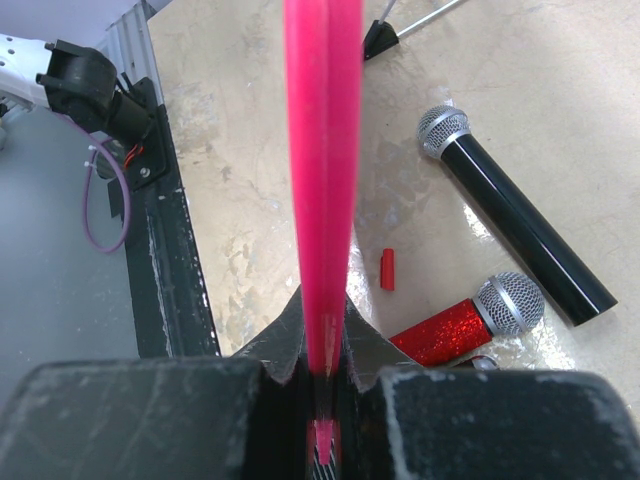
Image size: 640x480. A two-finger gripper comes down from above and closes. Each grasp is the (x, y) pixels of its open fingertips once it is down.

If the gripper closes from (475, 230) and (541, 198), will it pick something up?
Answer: Yes

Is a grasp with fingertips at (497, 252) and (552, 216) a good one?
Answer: Yes

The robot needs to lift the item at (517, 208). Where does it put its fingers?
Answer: [[476, 225], [531, 192]]

